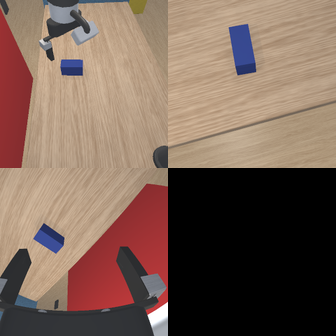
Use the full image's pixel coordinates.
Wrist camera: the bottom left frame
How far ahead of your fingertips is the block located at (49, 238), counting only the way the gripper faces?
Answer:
~8.5 in
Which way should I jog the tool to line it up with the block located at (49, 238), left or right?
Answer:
left
